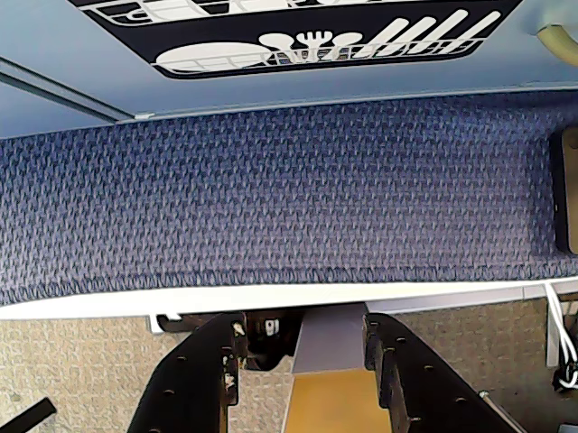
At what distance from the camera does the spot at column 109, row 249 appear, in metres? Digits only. 0.347
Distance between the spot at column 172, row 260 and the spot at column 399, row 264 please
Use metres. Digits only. 0.133
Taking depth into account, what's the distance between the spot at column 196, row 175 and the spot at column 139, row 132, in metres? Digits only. 0.042
